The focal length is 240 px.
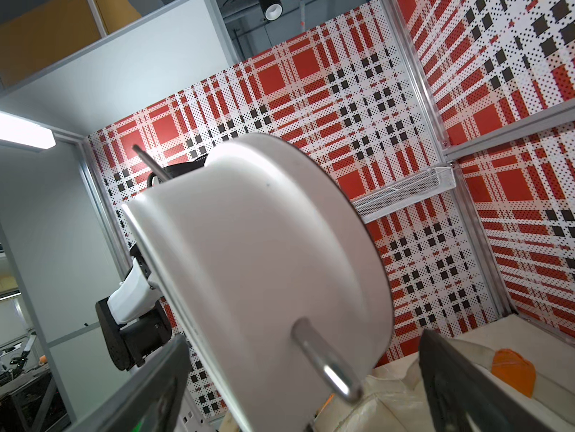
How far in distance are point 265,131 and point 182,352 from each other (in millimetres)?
738

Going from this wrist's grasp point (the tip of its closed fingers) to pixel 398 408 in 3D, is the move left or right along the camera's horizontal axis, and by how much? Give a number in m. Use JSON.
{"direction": "right", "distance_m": 0.172}

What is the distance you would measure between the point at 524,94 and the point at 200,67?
0.882 meters

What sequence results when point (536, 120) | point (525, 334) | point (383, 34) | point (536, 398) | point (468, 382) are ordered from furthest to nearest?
point (383, 34) > point (525, 334) > point (536, 120) > point (536, 398) > point (468, 382)

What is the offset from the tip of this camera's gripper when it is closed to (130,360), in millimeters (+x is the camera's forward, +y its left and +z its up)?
(355, 285, -191)

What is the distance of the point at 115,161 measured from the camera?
834 millimetres

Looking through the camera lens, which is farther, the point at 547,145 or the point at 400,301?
the point at 400,301

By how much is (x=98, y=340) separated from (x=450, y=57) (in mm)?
1354

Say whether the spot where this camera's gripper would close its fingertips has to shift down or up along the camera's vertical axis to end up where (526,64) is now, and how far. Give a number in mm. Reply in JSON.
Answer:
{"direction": "up", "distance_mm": 299}

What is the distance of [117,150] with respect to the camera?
831 mm

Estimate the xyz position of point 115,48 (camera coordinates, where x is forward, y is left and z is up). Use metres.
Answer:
(0.854, 0.588, 0.535)

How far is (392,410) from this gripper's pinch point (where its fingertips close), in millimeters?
413

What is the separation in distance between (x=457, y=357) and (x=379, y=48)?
85.5 cm

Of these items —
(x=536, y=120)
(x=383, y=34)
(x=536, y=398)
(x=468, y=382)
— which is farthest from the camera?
(x=383, y=34)

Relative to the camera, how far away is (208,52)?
0.826 m

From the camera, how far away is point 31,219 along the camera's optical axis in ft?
2.895

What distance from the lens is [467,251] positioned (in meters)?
0.711

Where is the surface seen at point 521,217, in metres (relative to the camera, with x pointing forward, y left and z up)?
(0.539, -0.551, -0.003)

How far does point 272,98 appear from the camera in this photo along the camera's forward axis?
0.764 m

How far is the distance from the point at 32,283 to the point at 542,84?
4.873 feet

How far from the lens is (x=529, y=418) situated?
0.058 m

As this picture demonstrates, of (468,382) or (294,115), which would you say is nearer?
(468,382)

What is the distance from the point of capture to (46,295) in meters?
0.894

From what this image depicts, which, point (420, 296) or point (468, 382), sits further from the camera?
point (420, 296)

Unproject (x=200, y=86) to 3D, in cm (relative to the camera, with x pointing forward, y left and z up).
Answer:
(78.9, 27.9, 39.0)

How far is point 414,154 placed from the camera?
2.341 ft

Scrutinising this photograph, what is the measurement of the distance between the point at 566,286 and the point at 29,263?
61.33 inches
